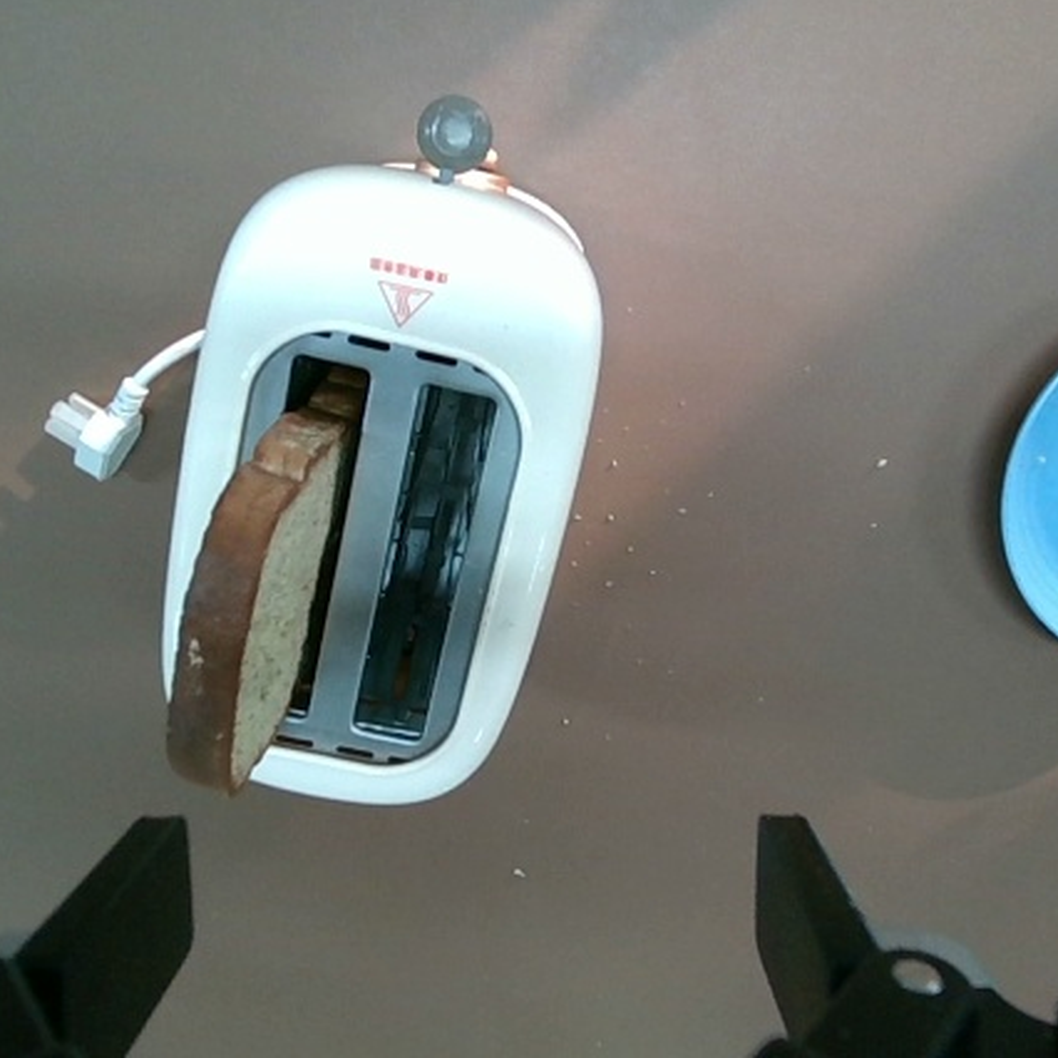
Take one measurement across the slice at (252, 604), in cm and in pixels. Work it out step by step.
True size ≈ 13.4 cm
Edges: (197, 784), (319, 387)
Size in the image = sqrt((319 - 197)^2 + (784 - 387)^2) = 415 px
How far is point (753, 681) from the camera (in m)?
0.519
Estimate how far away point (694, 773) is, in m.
0.534
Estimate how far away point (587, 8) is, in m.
0.424
